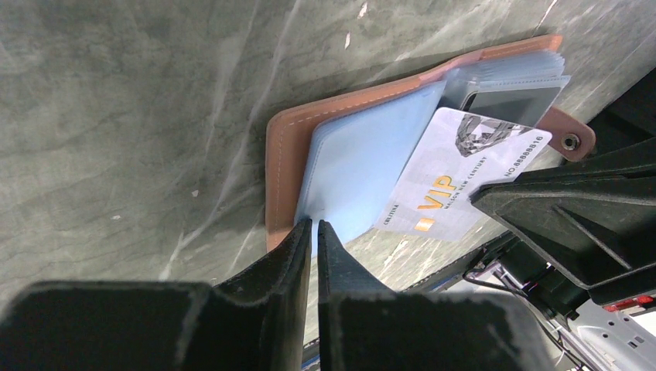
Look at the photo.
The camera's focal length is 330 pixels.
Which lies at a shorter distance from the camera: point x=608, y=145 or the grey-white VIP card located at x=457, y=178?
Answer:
the grey-white VIP card located at x=457, y=178
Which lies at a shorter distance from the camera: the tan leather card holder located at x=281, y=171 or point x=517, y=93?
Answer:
the tan leather card holder located at x=281, y=171
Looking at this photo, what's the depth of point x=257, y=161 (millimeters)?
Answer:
114 millimeters
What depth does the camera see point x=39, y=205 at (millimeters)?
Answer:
82 millimeters
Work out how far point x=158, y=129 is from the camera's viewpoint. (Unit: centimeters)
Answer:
8.6 centimeters
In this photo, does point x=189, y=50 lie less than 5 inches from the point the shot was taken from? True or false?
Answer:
true
